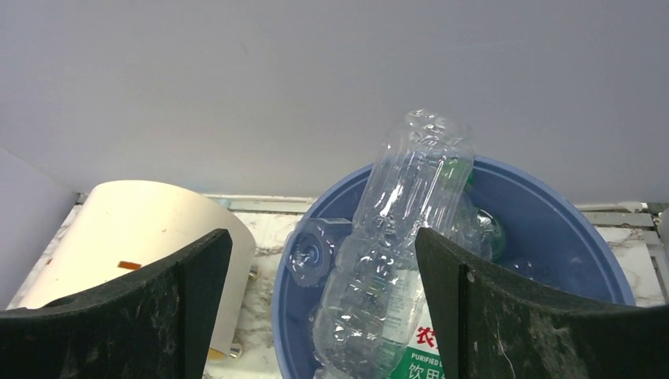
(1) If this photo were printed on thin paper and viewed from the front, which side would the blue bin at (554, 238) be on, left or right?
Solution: Right.
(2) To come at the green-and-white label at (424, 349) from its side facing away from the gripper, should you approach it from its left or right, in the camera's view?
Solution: Right.
